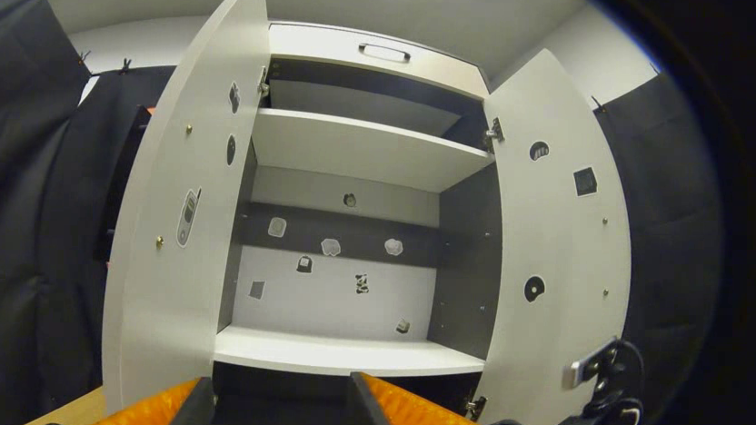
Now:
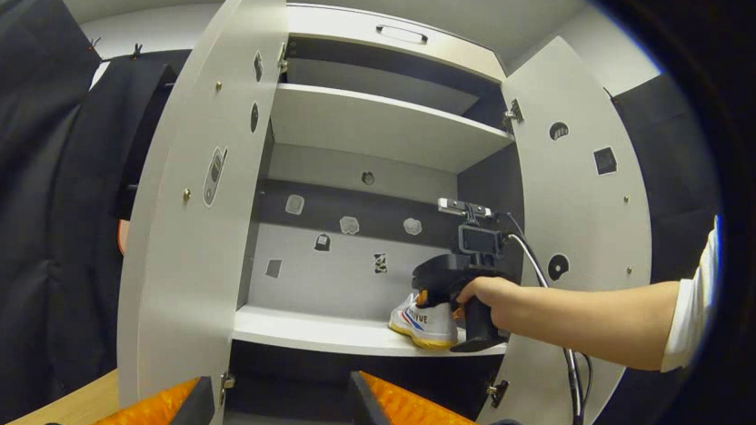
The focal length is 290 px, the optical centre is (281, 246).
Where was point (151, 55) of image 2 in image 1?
[139, 71]
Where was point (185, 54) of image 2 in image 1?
[170, 72]
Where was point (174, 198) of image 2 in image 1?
[148, 244]
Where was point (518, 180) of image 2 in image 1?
[497, 200]
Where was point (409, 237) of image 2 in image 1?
[390, 257]
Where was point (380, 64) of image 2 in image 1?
[362, 84]
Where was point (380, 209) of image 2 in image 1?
[361, 230]
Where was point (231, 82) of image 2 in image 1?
[206, 115]
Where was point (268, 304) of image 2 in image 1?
[251, 325]
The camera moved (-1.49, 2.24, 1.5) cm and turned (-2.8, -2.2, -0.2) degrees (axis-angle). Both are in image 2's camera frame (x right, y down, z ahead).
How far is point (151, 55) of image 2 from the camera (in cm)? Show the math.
Match in image 1: (139, 71)
Lens distortion: too large to triangulate
Depth ≈ 87.4 cm
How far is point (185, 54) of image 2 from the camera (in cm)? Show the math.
Match in image 1: (170, 72)
Lens distortion: too large to triangulate
Depth ≈ 87.8 cm
